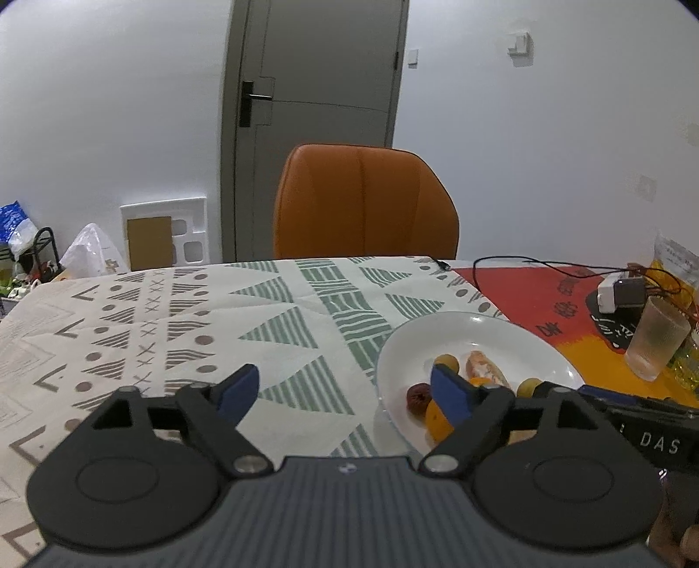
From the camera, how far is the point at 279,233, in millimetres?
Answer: 618mm
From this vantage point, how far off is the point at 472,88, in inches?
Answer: 39.6in
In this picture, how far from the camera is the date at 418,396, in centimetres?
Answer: 24.4cm
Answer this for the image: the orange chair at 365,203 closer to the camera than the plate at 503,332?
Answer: no
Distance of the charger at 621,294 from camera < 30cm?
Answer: no
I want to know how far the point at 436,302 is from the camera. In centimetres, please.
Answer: 41.8cm
